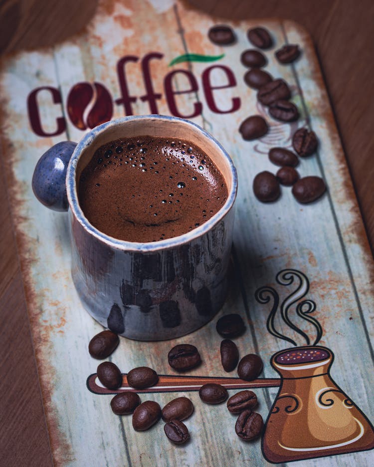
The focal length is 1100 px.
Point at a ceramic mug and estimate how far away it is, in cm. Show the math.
Location: (142, 268)
Edges: (90, 131), (186, 332)
Size in pixels = sqrt((186 - 90)^2 + (332 - 131)^2) = 223 px
Actual size ≈ 8.1 cm
Depth = focal length * actual size / size in pixels = 1100 * 8.1 / 223 = 40.0 cm
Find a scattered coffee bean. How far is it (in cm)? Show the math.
Location: (308, 189)
Edges: (292, 194), (324, 184)
Size in pixels = sqrt((324 - 292)^2 + (194 - 184)^2) = 34 px
Actual size ≈ 1.3 cm
Depth = focal length * actual size / size in pixels = 1100 * 1.3 / 34 = 42.1 cm
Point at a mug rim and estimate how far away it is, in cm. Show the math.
Location: (145, 244)
Edges: (66, 178), (232, 205)
Size in pixels = sqrt((232 - 66)^2 + (205 - 178)^2) = 168 px
Actual size ≈ 5.8 cm
Depth = focal length * actual size / size in pixels = 1100 * 5.8 / 168 = 38.0 cm
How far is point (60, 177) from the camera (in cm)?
40.8
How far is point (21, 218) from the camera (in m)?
0.44
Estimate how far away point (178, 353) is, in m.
0.41
